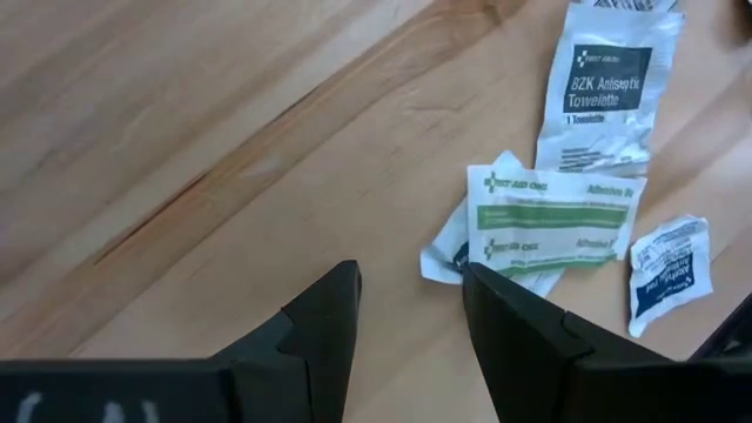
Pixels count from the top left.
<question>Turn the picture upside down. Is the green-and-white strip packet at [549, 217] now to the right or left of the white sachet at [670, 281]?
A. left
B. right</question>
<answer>B</answer>
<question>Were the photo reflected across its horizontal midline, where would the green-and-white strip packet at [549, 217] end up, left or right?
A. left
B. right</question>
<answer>B</answer>
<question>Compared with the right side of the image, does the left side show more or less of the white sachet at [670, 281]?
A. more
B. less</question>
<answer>B</answer>
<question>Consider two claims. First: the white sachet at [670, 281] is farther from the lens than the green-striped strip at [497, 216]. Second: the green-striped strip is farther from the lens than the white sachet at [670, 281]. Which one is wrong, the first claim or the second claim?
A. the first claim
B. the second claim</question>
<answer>B</answer>
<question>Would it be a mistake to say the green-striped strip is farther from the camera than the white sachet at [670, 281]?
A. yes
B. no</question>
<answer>A</answer>
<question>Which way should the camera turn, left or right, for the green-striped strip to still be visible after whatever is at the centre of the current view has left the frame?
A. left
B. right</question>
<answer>B</answer>
